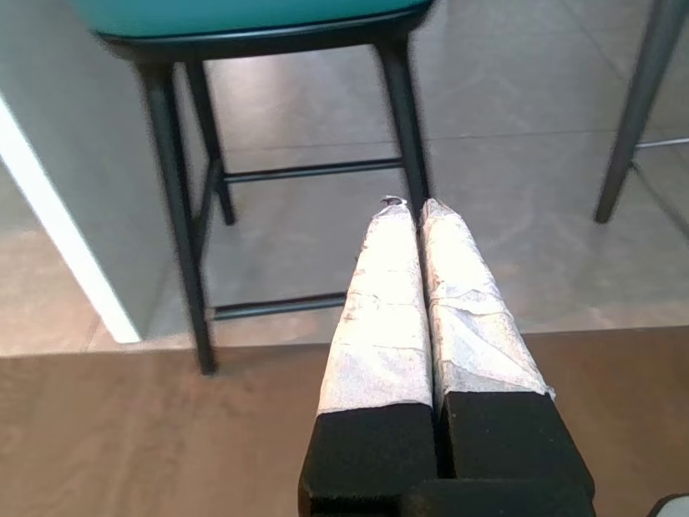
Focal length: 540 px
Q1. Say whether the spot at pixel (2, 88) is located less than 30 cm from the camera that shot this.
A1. no

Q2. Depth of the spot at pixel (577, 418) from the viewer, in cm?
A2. Somewhere near 79 cm.

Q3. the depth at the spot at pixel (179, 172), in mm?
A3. The camera is 670 mm from the spot at pixel (179, 172).

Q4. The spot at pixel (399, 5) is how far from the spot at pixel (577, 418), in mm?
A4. They're about 629 mm apart.

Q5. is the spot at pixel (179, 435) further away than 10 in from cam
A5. yes

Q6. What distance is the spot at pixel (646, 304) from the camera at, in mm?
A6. It's roughly 919 mm from the lens.

